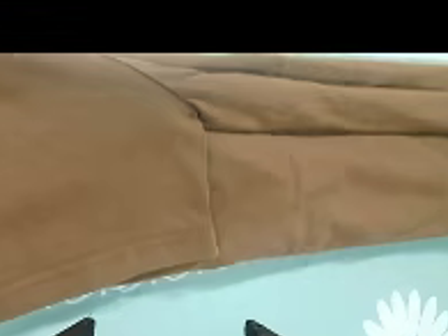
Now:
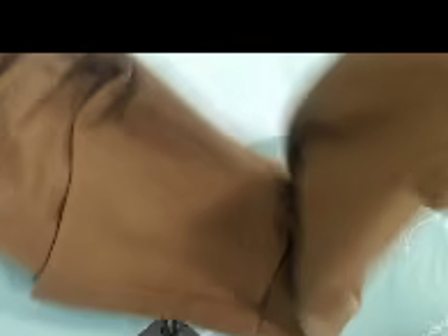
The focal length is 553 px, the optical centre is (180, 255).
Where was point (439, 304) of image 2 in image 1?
out of view
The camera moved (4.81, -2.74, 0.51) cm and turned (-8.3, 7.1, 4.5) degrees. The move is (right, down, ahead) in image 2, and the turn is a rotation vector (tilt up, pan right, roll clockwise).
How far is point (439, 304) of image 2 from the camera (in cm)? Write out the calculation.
Same point in image 1: out of view, so can't triangulate
Depth by eye ≈ 58.9 cm
